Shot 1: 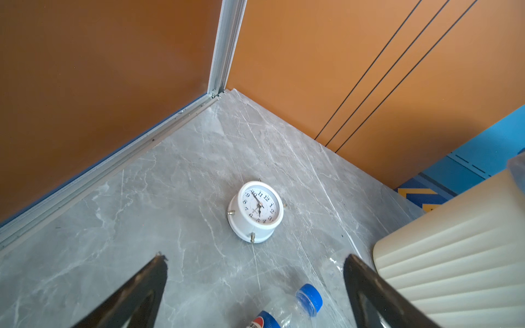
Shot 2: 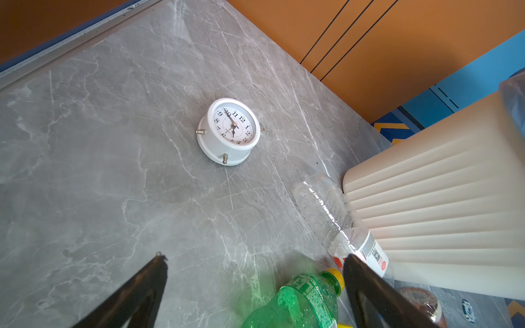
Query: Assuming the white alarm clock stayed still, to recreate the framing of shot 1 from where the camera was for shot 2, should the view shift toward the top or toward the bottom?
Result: toward the top
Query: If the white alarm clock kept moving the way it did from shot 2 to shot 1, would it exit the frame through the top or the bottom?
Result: the bottom
